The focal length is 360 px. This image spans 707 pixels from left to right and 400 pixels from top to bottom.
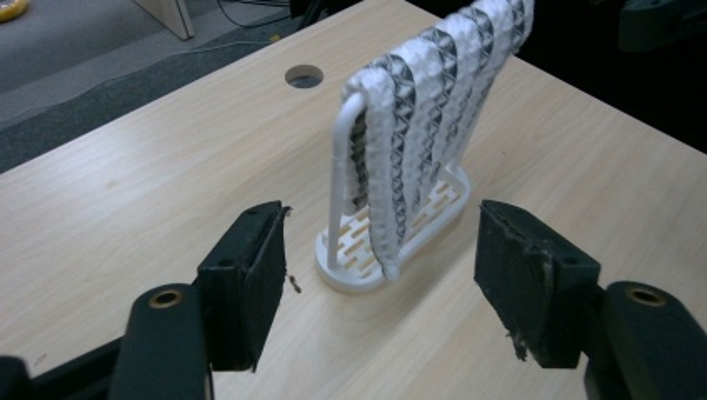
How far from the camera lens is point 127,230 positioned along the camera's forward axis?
1.068 feet

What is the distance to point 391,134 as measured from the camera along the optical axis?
167 millimetres

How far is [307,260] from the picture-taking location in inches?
12.56

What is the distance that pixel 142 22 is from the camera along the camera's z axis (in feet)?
5.230

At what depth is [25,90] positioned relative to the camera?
130.6 centimetres

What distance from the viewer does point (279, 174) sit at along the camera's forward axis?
37.2cm

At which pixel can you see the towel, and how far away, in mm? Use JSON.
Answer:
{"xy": [434, 100], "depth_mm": 180}

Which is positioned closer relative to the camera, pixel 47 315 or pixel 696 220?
pixel 47 315

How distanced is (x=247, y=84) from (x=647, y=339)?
463 mm

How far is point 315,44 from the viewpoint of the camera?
505 mm

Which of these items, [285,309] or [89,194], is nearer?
[285,309]

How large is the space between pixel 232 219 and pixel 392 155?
21.2 cm

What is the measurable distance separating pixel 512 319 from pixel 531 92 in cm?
45.9

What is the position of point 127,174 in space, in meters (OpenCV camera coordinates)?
(-0.227, -0.026, 0.362)

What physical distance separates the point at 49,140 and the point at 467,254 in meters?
1.417

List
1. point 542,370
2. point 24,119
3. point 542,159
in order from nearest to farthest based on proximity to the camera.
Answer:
point 542,370, point 542,159, point 24,119

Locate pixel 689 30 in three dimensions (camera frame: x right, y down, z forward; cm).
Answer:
(15.6, -7.9, 16.8)

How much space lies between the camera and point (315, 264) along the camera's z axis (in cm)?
31.7
